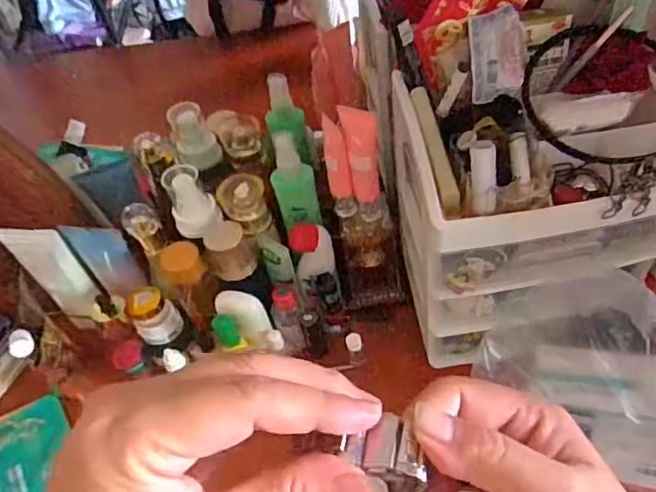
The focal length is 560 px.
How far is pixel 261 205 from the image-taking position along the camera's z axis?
58.9 centimetres

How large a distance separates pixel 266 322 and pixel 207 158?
0.20 m

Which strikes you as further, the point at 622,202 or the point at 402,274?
the point at 402,274

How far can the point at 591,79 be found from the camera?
451 millimetres

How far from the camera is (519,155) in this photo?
17.30 inches

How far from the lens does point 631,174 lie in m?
0.41

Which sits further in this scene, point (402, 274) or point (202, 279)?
point (402, 274)

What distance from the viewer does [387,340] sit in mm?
663

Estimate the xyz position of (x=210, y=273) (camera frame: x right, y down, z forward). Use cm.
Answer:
(-11.1, 2.8, 58.9)

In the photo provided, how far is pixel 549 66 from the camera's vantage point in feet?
1.56

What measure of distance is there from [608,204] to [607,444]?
0.23m

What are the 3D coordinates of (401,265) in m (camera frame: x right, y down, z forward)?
(0.090, 0.023, 0.662)

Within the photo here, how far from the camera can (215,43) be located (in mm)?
1106

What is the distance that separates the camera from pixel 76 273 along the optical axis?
24.95 inches

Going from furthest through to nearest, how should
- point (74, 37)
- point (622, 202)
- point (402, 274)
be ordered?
1. point (74, 37)
2. point (402, 274)
3. point (622, 202)

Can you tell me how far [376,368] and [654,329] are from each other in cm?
33.8

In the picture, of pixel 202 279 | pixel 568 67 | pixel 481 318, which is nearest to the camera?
pixel 568 67

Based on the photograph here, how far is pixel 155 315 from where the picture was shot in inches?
23.63

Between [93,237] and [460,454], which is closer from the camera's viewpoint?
[460,454]

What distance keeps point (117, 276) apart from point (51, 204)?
0.318 feet

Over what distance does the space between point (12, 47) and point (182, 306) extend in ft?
5.88

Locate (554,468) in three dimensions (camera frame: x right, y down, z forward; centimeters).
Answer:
(7.5, 7.4, 17.5)

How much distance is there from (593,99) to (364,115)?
7.78 inches
